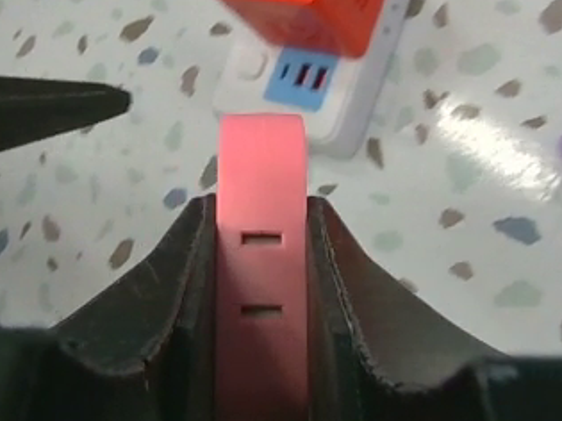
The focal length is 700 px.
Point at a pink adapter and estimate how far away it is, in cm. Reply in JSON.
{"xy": [261, 191], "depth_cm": 12.6}
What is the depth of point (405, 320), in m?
0.083
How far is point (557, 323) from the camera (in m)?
0.286
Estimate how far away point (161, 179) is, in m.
0.408
